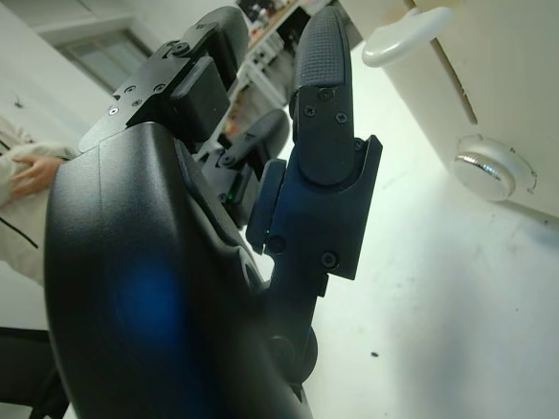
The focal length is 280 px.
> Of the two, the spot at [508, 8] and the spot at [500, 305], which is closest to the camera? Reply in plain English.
Looking at the spot at [508, 8] and the spot at [500, 305], what sits nearer the lens is the spot at [508, 8].
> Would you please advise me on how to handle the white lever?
Press gently on its wide, rounded end and move it along its slot without forcing it sideways.
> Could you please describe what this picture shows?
A black robotic hand is over a white surface beside a cream-coloured appliance with a slotted lever and a round dial, while part of a person can be seen in the background.
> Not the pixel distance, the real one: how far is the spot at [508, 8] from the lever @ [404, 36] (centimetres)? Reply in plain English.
The direct distance between the spot at [508, 8] and the lever @ [404, 36] works out to 3.4 cm.
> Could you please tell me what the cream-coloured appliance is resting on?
A white surface.
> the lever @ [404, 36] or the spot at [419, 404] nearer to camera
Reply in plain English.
Out of the lever @ [404, 36] and the spot at [419, 404], closest to the camera is the lever @ [404, 36].
